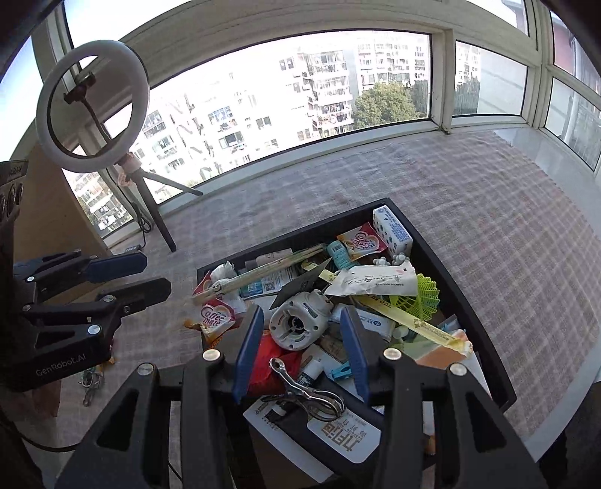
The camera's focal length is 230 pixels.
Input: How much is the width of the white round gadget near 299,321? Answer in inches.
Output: 1.9
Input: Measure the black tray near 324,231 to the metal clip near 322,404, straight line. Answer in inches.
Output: 9.4
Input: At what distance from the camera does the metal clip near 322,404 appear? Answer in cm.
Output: 16.6
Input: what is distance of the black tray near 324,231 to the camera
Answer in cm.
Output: 34.1
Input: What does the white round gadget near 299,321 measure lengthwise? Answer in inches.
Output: 2.8
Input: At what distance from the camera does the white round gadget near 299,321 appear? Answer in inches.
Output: 9.4
